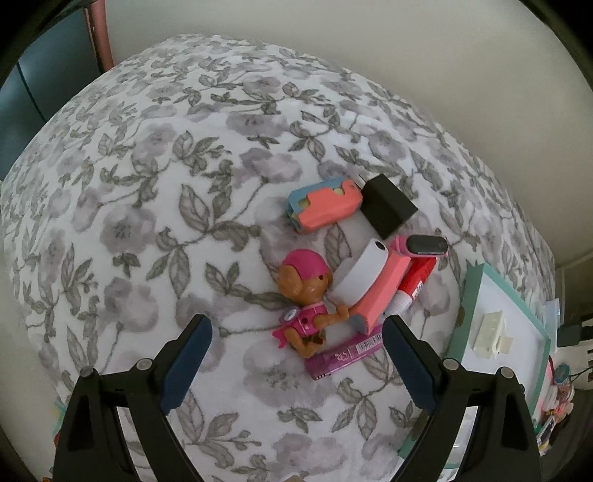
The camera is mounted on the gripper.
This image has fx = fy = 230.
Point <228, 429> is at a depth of 139 mm.
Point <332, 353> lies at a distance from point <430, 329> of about 110 mm.
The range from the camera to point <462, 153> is 303 mm.
